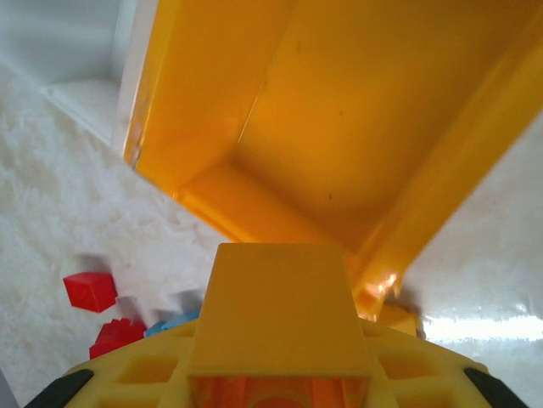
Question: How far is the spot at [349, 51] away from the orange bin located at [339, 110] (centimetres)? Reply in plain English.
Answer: Just about 2.9 cm.

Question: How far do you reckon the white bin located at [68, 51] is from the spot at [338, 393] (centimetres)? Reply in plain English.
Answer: That's roughly 24.9 cm.

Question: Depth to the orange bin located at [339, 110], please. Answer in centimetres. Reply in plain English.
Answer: I'd say 17.6 cm.

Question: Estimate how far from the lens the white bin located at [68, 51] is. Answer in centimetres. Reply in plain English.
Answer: 21.3 cm or so.

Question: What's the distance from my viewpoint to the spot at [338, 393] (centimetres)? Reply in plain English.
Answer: Looks like 6.1 cm.

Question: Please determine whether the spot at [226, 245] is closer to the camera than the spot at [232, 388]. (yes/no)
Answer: no

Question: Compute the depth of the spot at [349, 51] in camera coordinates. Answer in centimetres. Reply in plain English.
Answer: Somewhere near 16.5 cm.

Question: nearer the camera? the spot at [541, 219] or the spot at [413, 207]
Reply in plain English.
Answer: The spot at [413, 207], it seems.

